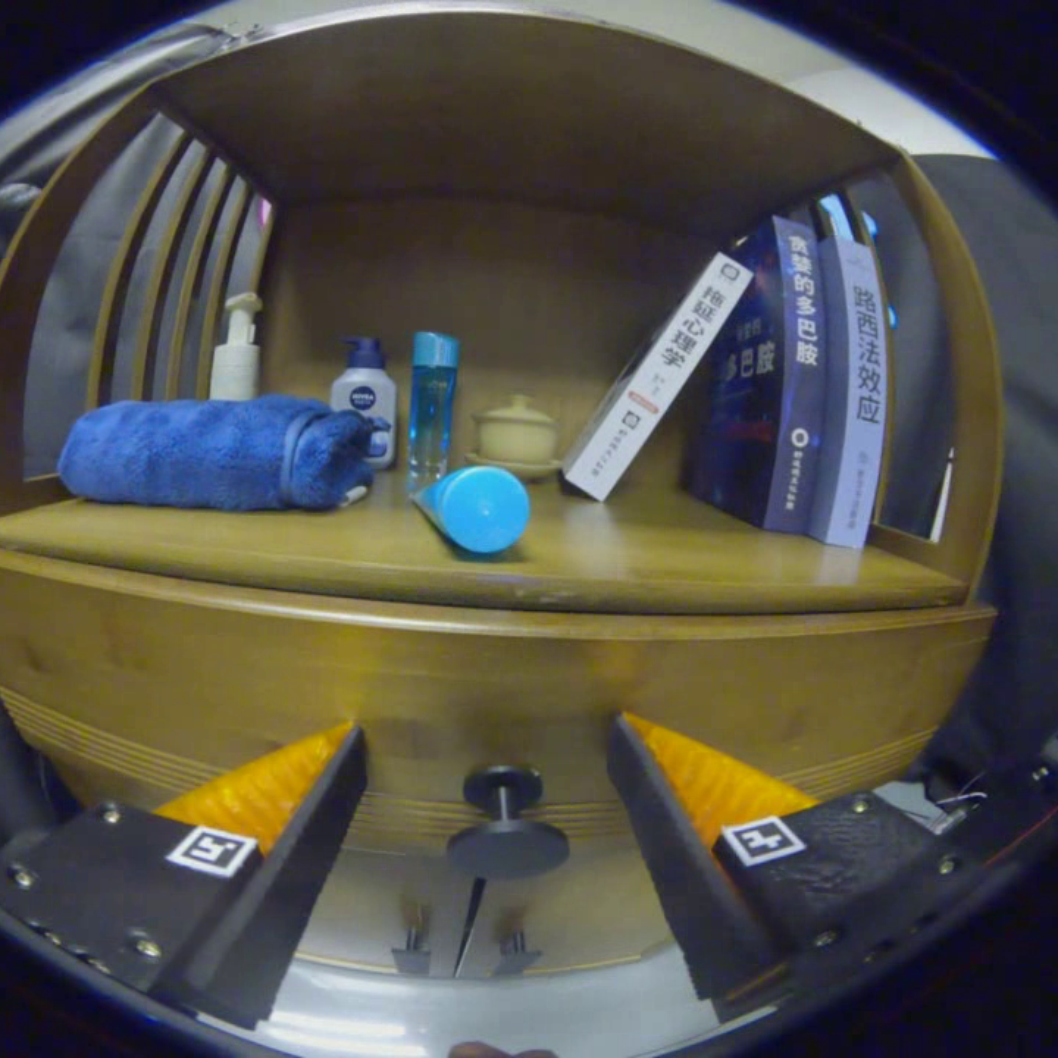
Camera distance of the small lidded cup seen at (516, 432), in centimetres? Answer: 38.7 centimetres
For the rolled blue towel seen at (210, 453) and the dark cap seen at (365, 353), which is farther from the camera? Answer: the dark cap
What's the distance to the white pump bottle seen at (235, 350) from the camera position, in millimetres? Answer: 361 millimetres
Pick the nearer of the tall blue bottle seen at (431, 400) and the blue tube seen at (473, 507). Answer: the blue tube
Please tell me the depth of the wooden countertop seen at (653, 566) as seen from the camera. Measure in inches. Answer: 7.0 inches
